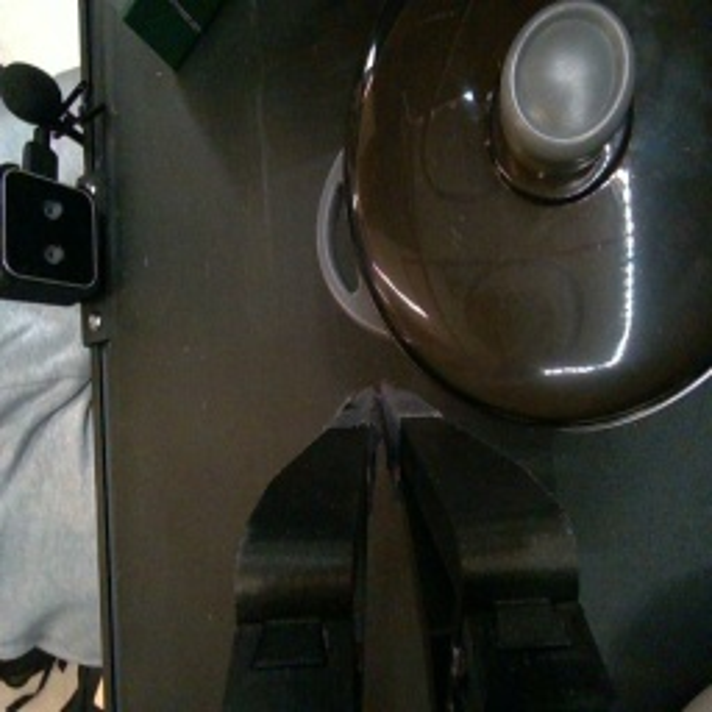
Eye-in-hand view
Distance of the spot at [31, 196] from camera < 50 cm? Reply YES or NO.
YES
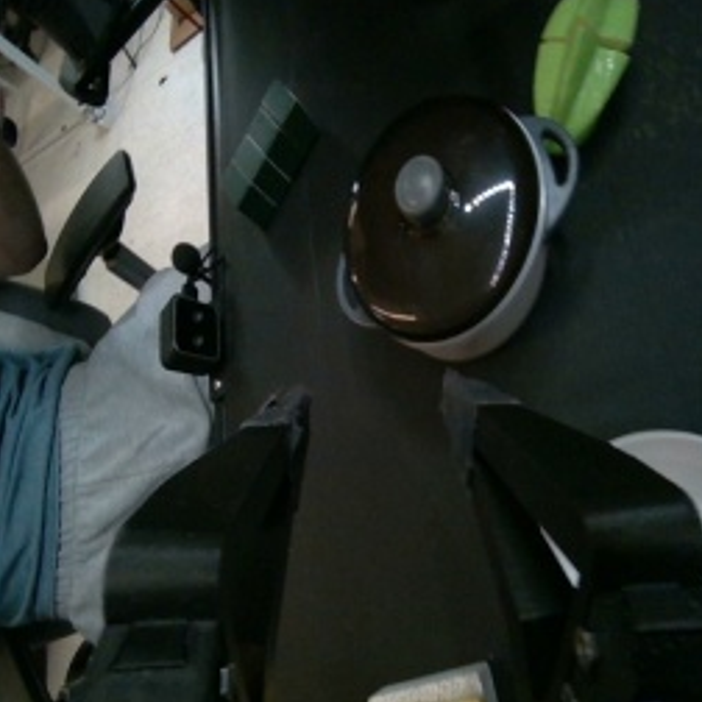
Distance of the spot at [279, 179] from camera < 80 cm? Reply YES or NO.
YES
